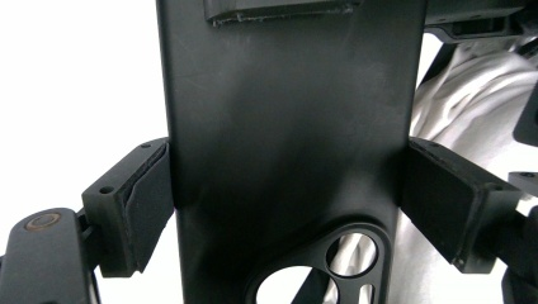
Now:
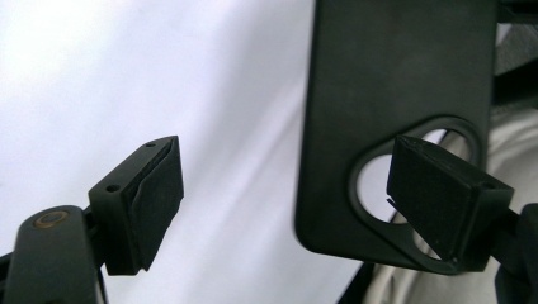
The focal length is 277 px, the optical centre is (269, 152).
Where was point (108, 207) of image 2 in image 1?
on the gripper
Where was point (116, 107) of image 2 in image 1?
out of view
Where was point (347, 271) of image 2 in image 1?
hidden
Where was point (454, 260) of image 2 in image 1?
on the gripper
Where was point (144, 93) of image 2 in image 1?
[11, 105]
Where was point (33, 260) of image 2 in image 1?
on the gripper
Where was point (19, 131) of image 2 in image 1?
out of view
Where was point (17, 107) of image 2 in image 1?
out of view
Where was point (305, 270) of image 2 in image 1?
hidden
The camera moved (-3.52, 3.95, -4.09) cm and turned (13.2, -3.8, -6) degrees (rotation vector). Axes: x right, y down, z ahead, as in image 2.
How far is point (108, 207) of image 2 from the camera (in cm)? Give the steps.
In image 1: it moves with the camera, so can't triangulate
Depth ≈ 6.7 cm
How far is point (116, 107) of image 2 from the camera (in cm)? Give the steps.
In image 1: out of view, so can't triangulate
Depth ≈ 19.6 cm
